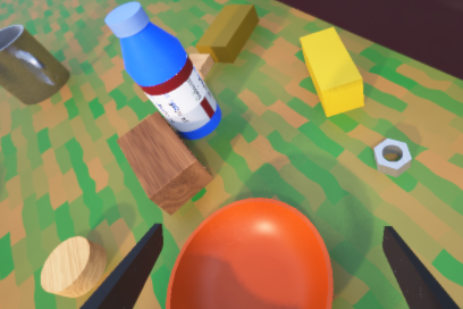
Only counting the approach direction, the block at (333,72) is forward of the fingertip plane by 16.4 cm.
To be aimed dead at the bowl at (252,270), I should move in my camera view down.
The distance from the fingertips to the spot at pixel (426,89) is 22.7 cm.
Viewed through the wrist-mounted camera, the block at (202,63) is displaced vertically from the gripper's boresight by 6.2 cm up.
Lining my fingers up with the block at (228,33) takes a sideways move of 6.0 cm to the left.
